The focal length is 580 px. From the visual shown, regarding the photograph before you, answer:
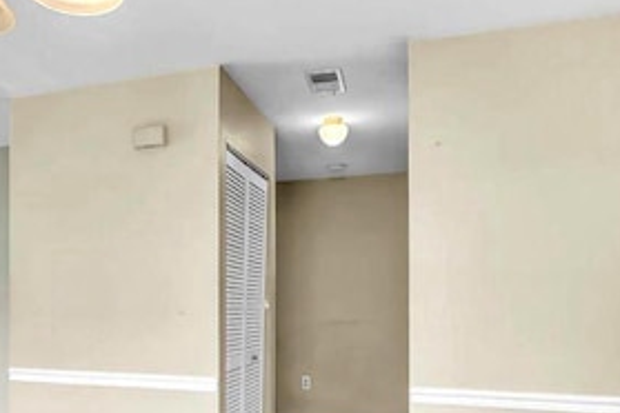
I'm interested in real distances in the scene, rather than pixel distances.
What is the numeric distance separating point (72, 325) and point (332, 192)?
3462 mm

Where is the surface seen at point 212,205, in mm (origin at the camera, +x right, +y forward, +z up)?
(-530, 3008, -6)

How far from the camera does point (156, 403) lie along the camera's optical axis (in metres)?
2.89

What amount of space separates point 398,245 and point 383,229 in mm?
218

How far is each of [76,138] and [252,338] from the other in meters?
1.62

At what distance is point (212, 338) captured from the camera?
114 inches

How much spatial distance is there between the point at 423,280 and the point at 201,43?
1.53 meters

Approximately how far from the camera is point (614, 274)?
107 inches

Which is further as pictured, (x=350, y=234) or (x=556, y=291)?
(x=350, y=234)

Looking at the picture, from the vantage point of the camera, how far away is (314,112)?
13.3ft

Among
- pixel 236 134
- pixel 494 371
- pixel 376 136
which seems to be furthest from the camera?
pixel 376 136

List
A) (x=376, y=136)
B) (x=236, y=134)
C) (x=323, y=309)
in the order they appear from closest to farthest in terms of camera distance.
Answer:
(x=236, y=134) < (x=376, y=136) < (x=323, y=309)

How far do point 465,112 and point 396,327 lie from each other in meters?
3.20

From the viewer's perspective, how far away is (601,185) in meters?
2.79

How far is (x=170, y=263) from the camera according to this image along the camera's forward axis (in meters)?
2.99

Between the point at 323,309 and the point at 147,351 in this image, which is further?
the point at 323,309

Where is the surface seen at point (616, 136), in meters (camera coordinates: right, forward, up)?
(1.23, 2.82, 0.25)

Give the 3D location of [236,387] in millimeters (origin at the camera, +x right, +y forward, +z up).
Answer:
(-440, 3254, -1071)

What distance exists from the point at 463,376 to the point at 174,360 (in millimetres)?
1412

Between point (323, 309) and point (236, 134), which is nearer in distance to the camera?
point (236, 134)

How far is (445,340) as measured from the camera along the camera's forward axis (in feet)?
9.11

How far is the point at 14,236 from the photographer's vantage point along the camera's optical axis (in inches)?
124

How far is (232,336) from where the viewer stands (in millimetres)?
3216
